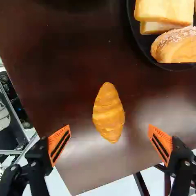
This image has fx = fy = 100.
- farther from viewpoint pixel column 134, row 84 vs the orange-brown croissant at column 108, row 114: pixel column 134, row 84
- depth at the black plate at column 143, row 49: 19 cm
- pixel column 26, row 46 distance from viewpoint: 18 cm
